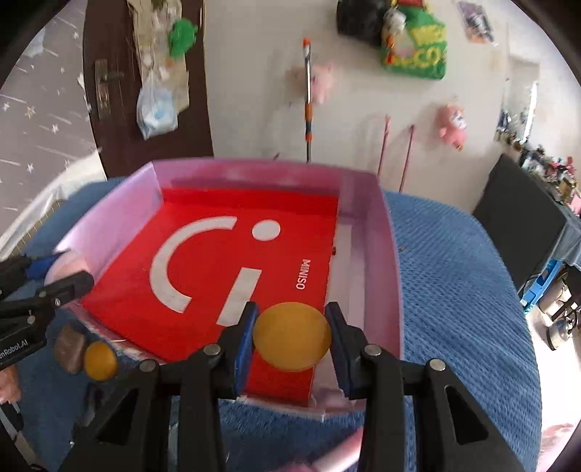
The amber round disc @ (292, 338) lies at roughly 102 millimetres from the camera.
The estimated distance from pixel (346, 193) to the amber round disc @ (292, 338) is 192 millimetres.
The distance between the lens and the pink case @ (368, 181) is 228 millimetres.
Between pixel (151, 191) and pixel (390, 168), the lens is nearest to pixel (151, 191).
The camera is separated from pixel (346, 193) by 246 millimetres.
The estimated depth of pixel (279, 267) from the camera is 216 millimetres.
